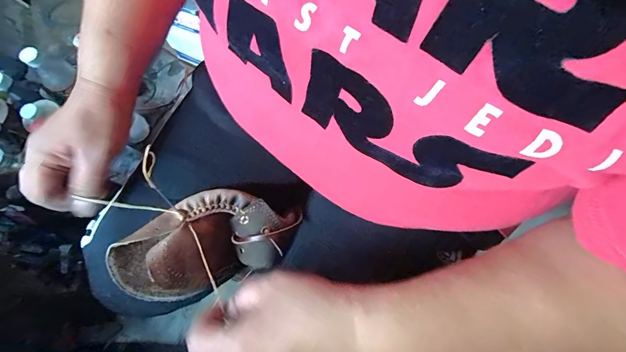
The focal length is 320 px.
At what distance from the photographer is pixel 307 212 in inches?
12.74

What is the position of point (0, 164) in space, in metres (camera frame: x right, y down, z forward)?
(-0.633, -0.023, 0.653)

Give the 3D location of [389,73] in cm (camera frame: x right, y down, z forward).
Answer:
(3.2, -4.3, 13.5)

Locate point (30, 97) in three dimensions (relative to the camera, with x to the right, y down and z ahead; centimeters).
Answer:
(-58.3, -16.2, 66.5)

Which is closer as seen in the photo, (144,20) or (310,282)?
(310,282)

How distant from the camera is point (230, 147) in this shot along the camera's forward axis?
335 mm

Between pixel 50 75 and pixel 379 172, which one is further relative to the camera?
pixel 50 75

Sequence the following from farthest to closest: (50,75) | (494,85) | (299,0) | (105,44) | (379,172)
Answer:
(50,75) → (105,44) → (379,172) → (299,0) → (494,85)

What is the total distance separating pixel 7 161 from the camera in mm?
663

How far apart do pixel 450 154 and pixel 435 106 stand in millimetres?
27

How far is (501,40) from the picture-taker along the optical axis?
0.373ft

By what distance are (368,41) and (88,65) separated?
258mm

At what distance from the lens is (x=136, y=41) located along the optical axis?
0.285m

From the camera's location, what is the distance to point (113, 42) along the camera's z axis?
0.899 ft

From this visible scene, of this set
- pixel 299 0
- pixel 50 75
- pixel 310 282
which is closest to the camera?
pixel 299 0

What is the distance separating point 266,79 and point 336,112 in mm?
53

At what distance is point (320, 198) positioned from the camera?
0.327 metres

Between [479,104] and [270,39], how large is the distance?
10.4 cm

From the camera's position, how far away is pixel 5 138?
60.7cm

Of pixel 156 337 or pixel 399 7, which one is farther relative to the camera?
pixel 156 337

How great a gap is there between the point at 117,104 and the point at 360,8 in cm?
24.3

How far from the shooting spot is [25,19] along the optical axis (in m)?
0.847

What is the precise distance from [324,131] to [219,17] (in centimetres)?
8.8
